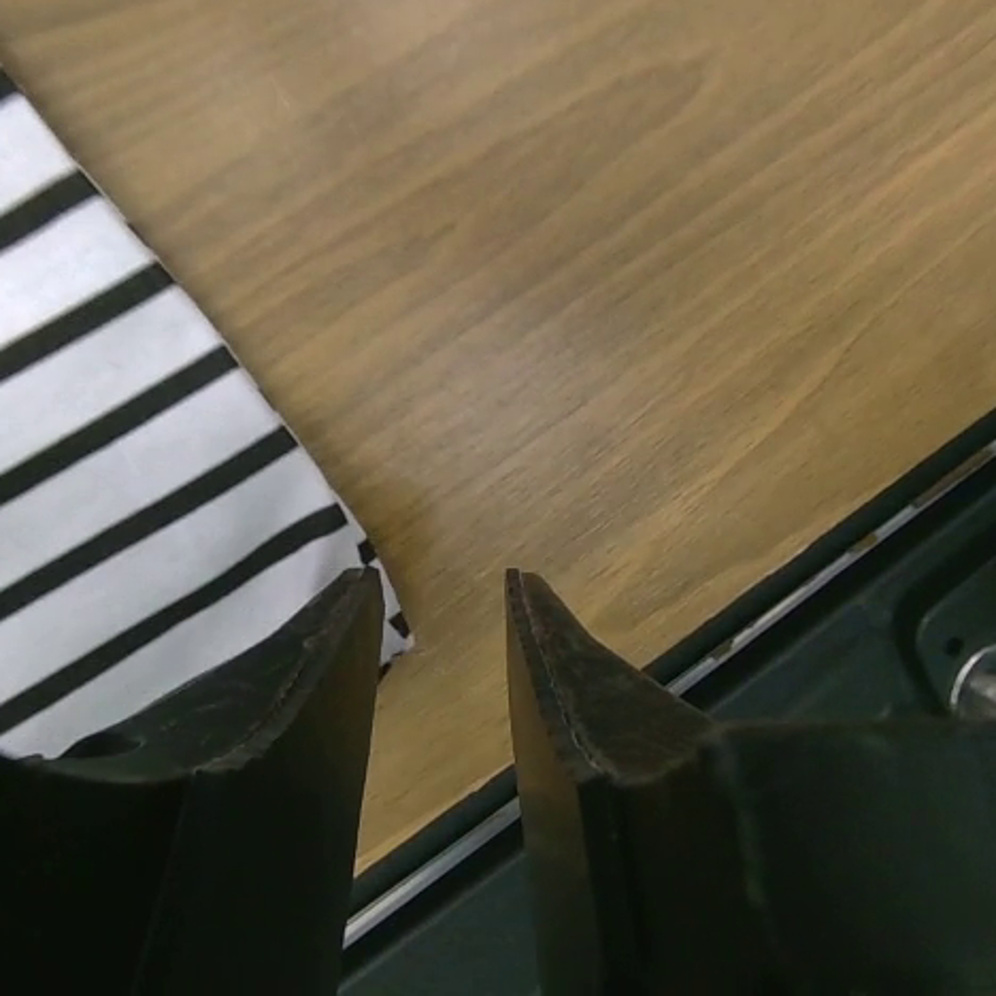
Prompt: is the black strip @ (x=120, y=537) right of the gripper? (yes/no)
Response: No.

Prompt: Is the cloth @ (x=54, y=511) within 40 millimeters of the gripper's fingertips in a straight line? (yes/no)
Response: No.

Prompt: Would the fingertips overshoot the black strip @ (x=120, y=537) if the gripper advanced 30 millimeters? (yes/no)
Response: Yes.

